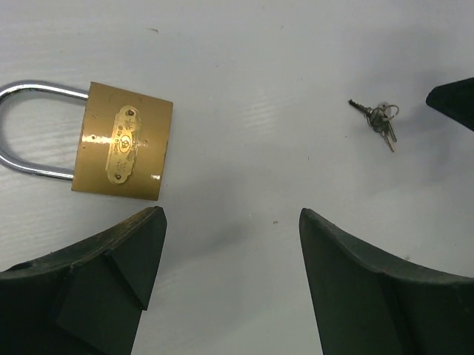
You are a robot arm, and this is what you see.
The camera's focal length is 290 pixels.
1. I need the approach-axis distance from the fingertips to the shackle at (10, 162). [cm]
2.8 cm
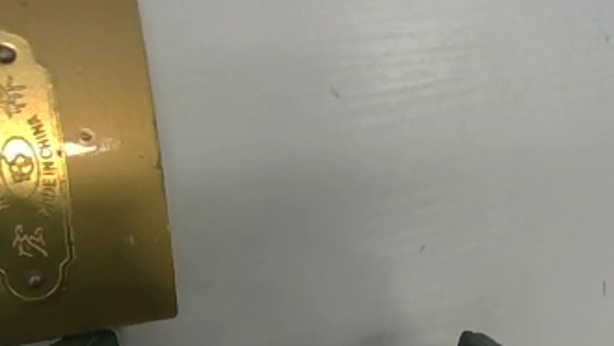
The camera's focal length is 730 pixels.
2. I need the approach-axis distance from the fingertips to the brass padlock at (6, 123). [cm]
1.5 cm
